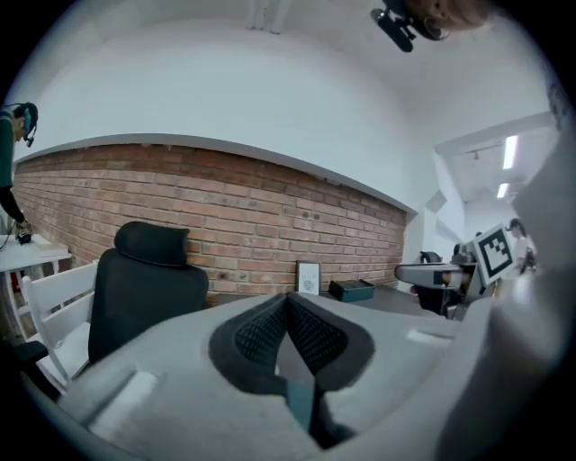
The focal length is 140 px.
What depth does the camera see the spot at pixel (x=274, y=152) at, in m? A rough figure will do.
0.54 m

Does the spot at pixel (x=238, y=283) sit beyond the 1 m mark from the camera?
no

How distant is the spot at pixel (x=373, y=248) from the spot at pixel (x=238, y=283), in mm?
963 mm

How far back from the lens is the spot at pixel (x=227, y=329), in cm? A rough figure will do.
6 cm

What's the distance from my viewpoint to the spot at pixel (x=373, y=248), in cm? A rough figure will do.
93 cm

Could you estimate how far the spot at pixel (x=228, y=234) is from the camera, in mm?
609 mm

